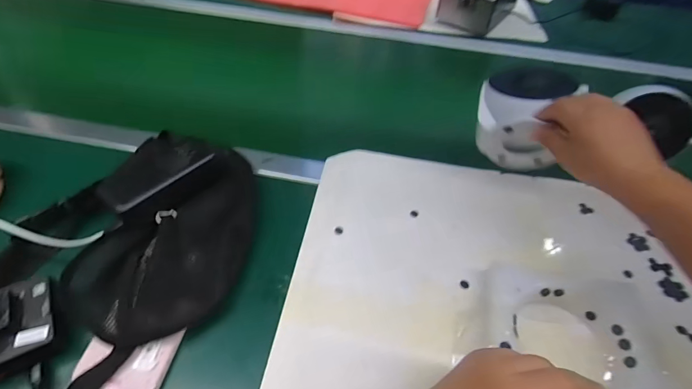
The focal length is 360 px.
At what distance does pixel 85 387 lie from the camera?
0.322m

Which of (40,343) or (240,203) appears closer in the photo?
(40,343)

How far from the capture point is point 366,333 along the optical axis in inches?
14.55

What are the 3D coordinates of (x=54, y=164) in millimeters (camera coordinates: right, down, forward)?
(-499, -52, 616)

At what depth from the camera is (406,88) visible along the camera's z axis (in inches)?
32.24

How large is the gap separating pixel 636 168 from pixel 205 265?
1.375 feet

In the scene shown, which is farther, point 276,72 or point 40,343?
point 276,72

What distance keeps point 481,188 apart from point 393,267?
164 mm

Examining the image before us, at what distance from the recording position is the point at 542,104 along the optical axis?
14.52 inches

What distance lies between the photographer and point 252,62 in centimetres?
104.5

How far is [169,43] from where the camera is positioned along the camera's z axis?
1029mm

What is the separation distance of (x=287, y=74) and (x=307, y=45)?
3.92 inches

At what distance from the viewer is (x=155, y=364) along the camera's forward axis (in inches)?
13.13

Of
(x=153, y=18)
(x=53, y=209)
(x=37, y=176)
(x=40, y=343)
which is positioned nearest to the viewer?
(x=40, y=343)

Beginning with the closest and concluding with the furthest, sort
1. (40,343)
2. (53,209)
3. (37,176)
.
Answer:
(40,343) → (53,209) → (37,176)

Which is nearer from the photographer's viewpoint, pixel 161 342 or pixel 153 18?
pixel 161 342

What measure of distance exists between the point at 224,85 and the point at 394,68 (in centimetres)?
53.2

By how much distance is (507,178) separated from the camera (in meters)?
0.501

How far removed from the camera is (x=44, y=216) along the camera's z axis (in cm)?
41.7

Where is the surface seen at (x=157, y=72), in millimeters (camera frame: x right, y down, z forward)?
(-551, -357, 1049)

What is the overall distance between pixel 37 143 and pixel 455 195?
0.679 metres

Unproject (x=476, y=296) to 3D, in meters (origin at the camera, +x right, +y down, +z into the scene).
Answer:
(0.140, 0.110, 0.386)

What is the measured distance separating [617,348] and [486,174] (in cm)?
24.4
